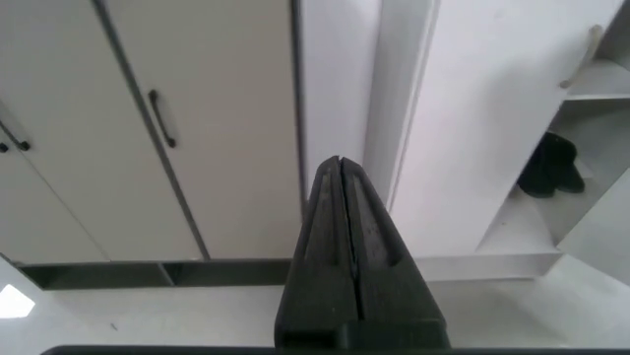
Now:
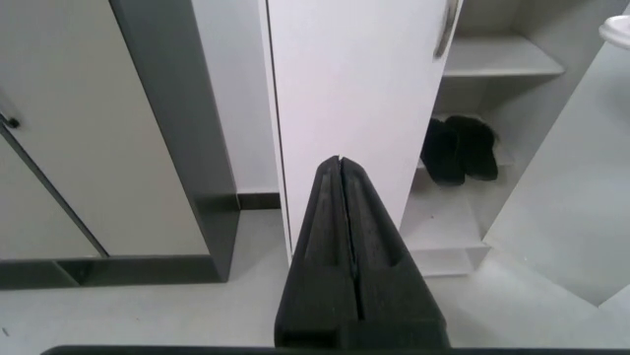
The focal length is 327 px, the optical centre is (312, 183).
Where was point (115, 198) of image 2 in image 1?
[238, 208]
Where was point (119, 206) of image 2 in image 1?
[239, 215]
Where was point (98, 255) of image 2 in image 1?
[201, 258]
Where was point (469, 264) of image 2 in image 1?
[538, 269]
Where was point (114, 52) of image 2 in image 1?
[289, 83]
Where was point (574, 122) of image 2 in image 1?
out of view
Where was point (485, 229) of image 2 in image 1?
[559, 236]
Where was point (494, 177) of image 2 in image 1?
[581, 190]
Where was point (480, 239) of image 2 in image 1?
[554, 245]
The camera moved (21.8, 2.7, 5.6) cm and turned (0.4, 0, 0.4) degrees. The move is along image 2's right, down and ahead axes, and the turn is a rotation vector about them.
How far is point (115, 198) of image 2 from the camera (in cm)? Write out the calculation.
Same point in image 1: (238, 208)
Lens distortion: small
With the camera's turn undone = (238, 208) rotated by (-0.4, 0, -0.4) degrees = (238, 211)
Shift in x = 238 - 115 = 123 px
Pixels from centre = 238 - 312 = -74 px
Depth = (focal length * move right - pixels from centre * move ahead) / shift = (327 * 21.8 - (-74) * 5.6) / 123 = (7128.6 - (-414.4)) / 123 = 7543 / 123 = 61.3 cm
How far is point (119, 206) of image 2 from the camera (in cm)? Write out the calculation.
Same point in image 1: (239, 215)
Lens distortion: small
With the camera's turn undone = (239, 215) rotated by (-0.4, 0, -0.4) degrees = (239, 218)
Shift in x = 239 - 119 = 120 px
Pixels from centre = 239 - 312 = -73 px
Depth = (focal length * move right - pixels from centre * move ahead) / shift = (327 * 21.8 - (-73) * 5.6) / 120 = (7128.6 - (-408.8)) / 120 = 7537.4 / 120 = 62.8 cm
